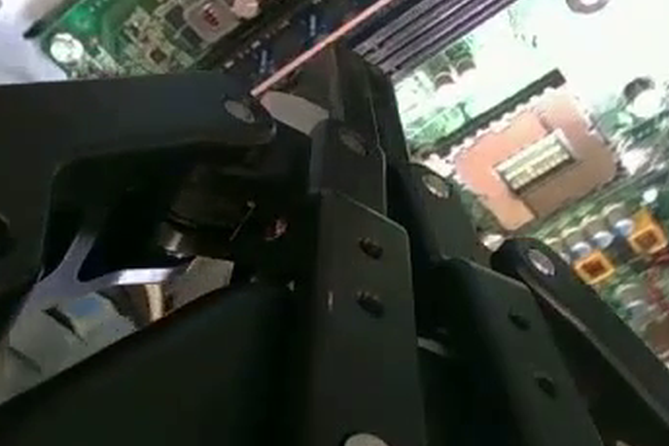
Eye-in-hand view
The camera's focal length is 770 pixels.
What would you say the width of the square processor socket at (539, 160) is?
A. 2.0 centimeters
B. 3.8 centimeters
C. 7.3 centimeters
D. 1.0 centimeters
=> B. 3.8 centimeters
